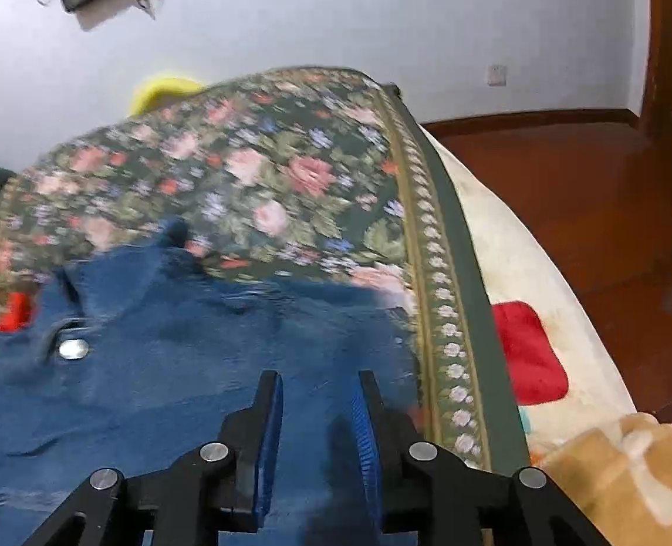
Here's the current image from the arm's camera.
### between the surface at (455, 180) and the surface at (429, 43) which is further from camera
The surface at (429, 43)

### I need to know: is the surface at (304, 157) nearer the camera than the surface at (419, 97) is? Yes or no?
Yes

### Compare the depth of the surface at (491, 124) and the surface at (87, 174). Which is farther?
The surface at (491, 124)

### What's the camera's distance to the surface at (539, 107)?
135.1 centimetres

### So how far is the surface at (455, 180) from the surface at (429, 43)?
107.3 centimetres

